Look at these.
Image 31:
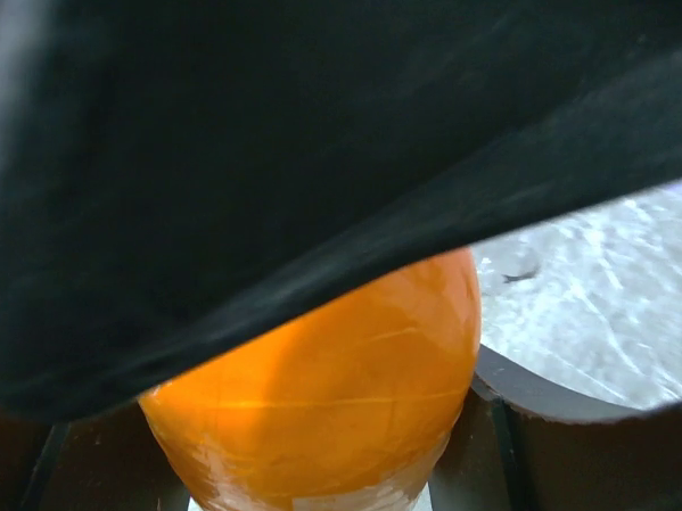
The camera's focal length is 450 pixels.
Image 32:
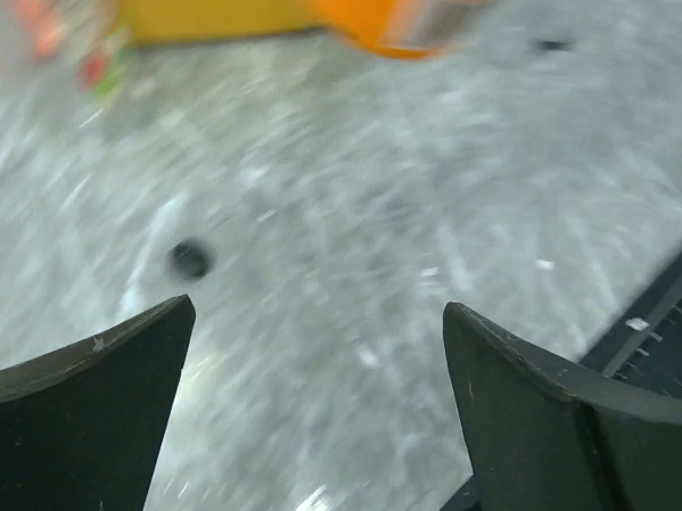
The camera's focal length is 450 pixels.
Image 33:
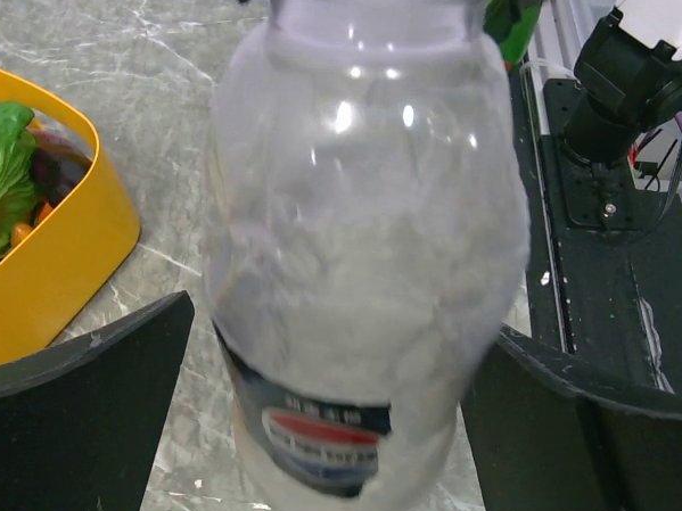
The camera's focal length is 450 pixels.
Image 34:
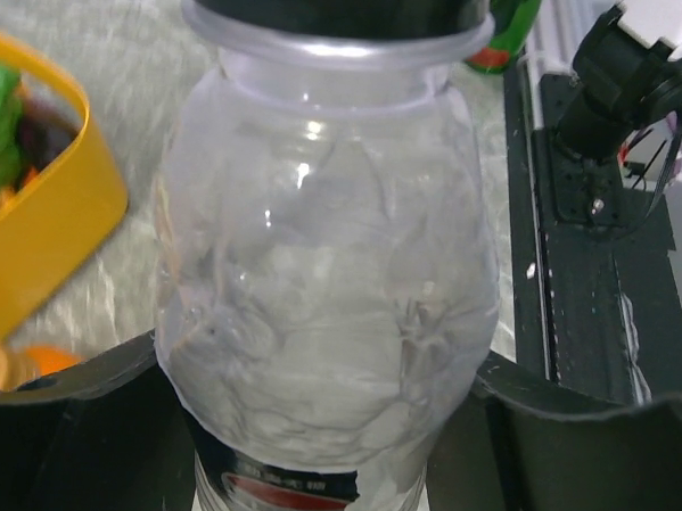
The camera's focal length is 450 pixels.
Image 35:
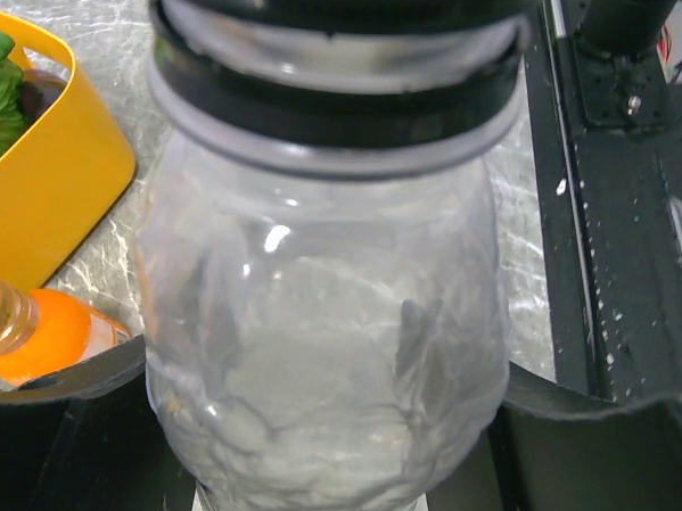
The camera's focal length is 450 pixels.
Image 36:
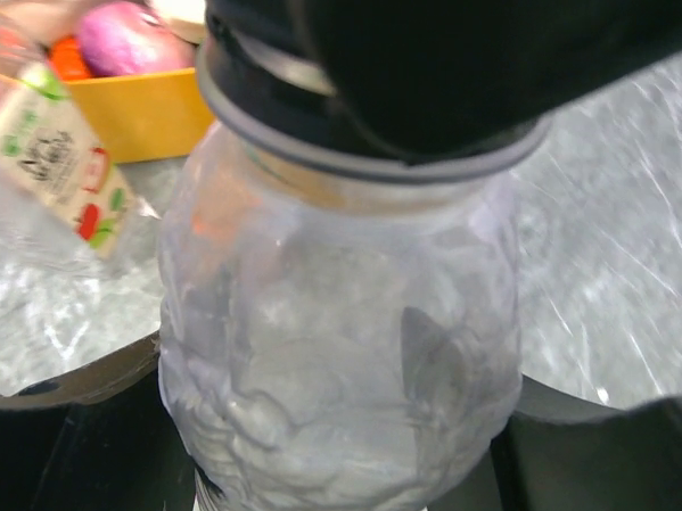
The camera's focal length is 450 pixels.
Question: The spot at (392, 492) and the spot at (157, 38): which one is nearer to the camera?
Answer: spot at (392, 492)

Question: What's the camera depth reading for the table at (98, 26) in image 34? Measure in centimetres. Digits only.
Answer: 53.5

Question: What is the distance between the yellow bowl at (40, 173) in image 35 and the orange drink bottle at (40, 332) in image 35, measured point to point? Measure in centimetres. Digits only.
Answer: 12.7

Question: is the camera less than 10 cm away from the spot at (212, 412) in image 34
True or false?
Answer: True

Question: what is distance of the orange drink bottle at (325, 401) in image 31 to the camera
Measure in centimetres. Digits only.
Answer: 6.5

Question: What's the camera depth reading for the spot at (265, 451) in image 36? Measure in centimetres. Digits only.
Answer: 7.0

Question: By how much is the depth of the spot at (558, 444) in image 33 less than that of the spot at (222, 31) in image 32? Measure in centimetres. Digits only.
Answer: 31.4

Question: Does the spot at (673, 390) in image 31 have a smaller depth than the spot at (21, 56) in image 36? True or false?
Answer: False

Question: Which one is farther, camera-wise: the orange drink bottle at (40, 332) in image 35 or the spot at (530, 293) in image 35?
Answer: spot at (530, 293) in image 35

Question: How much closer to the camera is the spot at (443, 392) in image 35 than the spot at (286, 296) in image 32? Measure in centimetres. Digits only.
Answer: 27.6

